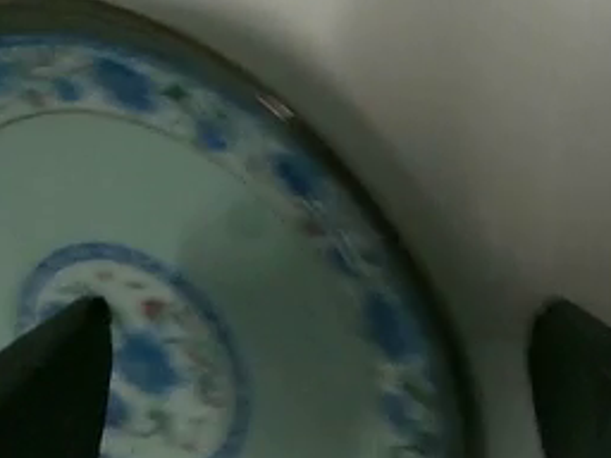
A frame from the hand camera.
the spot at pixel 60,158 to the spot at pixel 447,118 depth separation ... 30mm.
